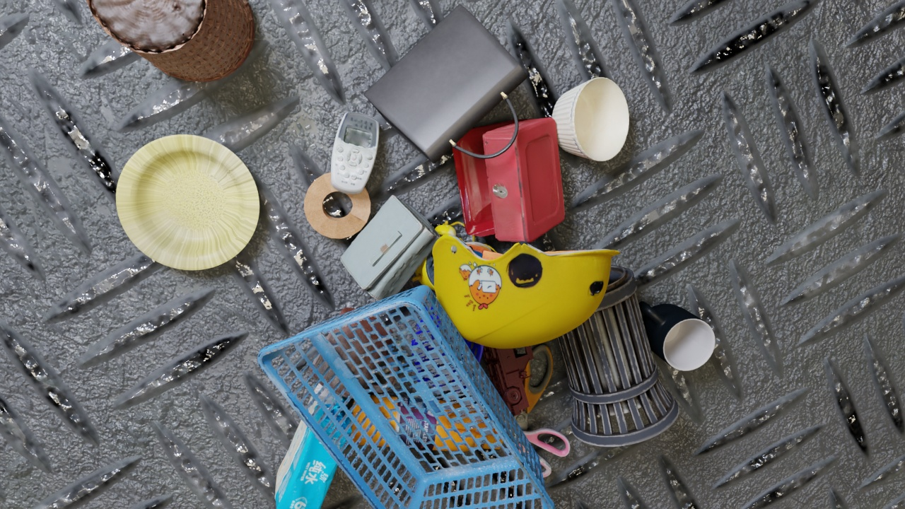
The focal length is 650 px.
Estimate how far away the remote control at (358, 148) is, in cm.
90.2
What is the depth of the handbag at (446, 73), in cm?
84.7
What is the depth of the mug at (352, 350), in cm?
95.5
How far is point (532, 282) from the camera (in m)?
0.773
